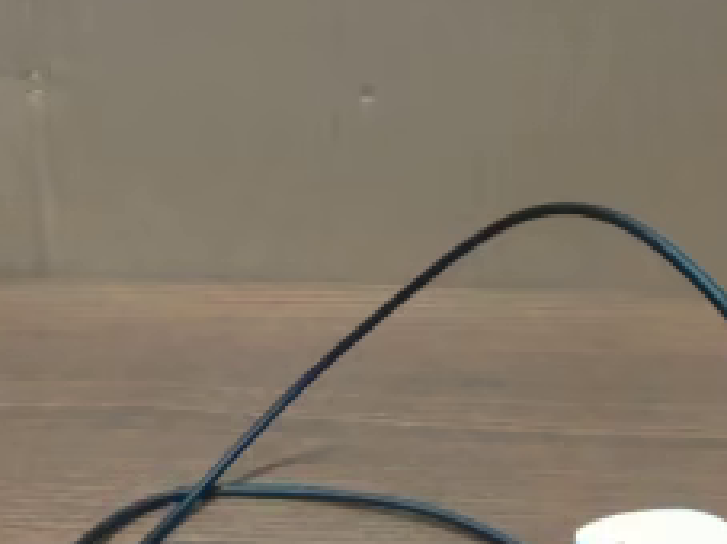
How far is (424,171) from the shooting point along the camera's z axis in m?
0.609

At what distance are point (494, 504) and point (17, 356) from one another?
0.861ft

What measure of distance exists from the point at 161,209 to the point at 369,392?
0.617 ft

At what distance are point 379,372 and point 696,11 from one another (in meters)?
0.261

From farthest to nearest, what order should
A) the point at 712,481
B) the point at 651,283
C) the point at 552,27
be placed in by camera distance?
the point at 651,283, the point at 552,27, the point at 712,481

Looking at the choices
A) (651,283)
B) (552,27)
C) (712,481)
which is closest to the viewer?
(712,481)

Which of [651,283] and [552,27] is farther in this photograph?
[651,283]

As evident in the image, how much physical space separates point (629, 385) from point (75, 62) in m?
0.349

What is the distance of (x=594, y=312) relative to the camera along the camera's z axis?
23.76 inches

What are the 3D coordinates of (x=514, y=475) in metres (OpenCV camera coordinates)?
(0.064, 0.088, 0.448)

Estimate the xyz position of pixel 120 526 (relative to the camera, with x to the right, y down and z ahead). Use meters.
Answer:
(-0.098, 0.102, 0.406)

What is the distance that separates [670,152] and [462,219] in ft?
0.403

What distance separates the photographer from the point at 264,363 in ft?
1.752

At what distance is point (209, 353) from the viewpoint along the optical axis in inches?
21.40

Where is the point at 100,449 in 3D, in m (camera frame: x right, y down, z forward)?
(-0.118, 0.080, 0.455)

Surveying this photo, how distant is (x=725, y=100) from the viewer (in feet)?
1.952

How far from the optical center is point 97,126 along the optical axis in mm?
599

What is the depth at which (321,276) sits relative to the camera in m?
0.632

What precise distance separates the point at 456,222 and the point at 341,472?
0.219 m

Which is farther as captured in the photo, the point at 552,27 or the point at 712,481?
the point at 552,27

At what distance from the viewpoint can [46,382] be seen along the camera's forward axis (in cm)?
50.9

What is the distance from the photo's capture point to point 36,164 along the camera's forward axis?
0.606m
